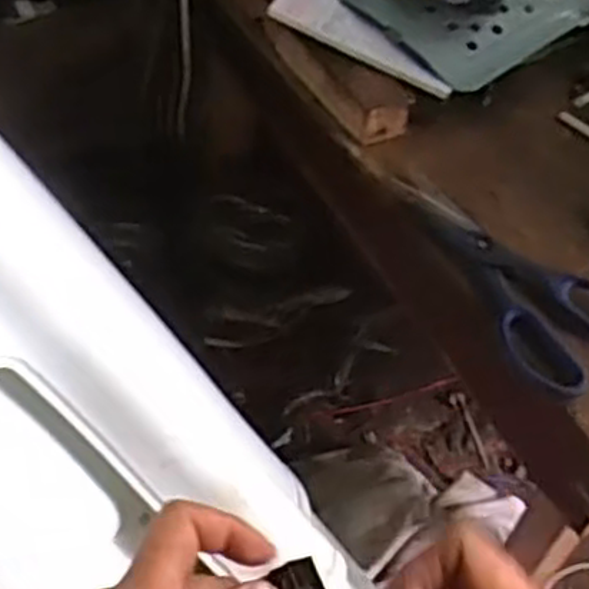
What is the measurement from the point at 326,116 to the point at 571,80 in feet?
0.66

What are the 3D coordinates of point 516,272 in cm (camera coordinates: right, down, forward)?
(14.9, -1.5, 65.6)

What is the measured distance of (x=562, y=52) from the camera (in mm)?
788

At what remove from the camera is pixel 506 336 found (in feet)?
2.06

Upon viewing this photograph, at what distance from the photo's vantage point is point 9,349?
0.43 meters

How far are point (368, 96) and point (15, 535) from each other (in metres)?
0.42

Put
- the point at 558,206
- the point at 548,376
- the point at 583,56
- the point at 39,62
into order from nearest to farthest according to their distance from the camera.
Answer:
the point at 548,376 < the point at 558,206 < the point at 583,56 < the point at 39,62

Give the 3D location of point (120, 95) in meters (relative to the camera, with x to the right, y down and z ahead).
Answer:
(-0.170, -0.195, 0.953)

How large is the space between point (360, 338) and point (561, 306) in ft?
1.24

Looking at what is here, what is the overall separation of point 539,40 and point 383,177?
0.19 meters

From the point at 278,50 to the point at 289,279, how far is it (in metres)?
0.31

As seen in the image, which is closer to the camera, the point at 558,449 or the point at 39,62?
the point at 558,449

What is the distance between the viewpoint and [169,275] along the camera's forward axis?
1.05 metres

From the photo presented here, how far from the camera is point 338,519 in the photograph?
80.5cm

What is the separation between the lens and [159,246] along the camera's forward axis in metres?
1.03

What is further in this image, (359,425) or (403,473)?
(359,425)

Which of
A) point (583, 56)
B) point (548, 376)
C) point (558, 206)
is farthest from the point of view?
point (583, 56)

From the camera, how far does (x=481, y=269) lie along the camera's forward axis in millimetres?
650

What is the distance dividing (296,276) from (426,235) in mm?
367

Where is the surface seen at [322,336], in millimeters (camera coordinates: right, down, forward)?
(29, 44, 1010)

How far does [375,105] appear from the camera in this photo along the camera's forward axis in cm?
71.5

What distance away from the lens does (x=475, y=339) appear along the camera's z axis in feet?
2.16

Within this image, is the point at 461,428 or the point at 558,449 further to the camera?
the point at 461,428
